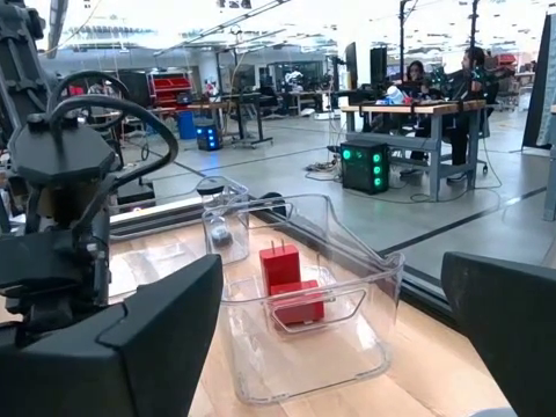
Roughly how far is the spot at pixel <517, 107> from the spot at pixel <488, 300> in the actual scene? [meters] Just the number.

6.24

How far away from the viewer does the spot at pixel <437, 111> sit? [meters] Just the number.

2.99

how far between the spot at pixel <527, 78> and the spot at pixel <425, 307>
[meters] Just the number.

5.75

Find the distance between the spot at pixel <419, 37> and the camera. [meters] Just the number.

4.26

So how far is the spot at pixel <419, 37> from the spot at pixel <433, 126>? [meters] Just the number.

1.75

Tell me if the spot at pixel <488, 300> is beyond 0.035m from the camera.

Yes.

